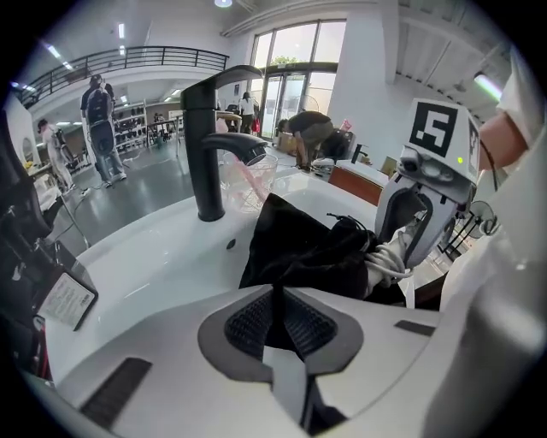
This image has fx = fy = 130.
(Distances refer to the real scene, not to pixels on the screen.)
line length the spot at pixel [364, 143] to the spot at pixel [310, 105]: 1.851 m.
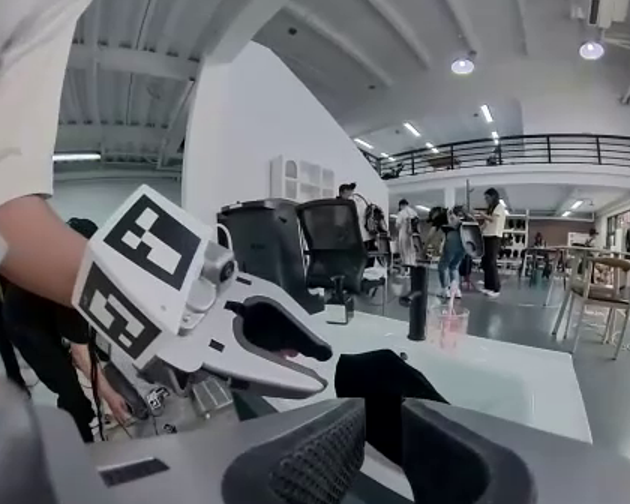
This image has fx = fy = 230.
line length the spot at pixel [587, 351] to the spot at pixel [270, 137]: 4.099 m.
